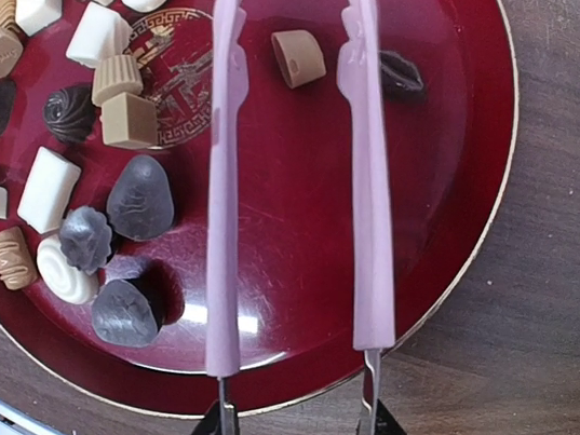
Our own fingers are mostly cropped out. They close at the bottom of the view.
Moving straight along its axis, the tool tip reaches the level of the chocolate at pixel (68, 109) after 0.086 m.
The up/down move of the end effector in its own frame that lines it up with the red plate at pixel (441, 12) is 0.118 m up.
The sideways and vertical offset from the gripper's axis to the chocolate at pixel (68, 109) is 0.103 m to the left and 0.077 m up.
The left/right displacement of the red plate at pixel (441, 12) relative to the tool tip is 0.067 m to the right.
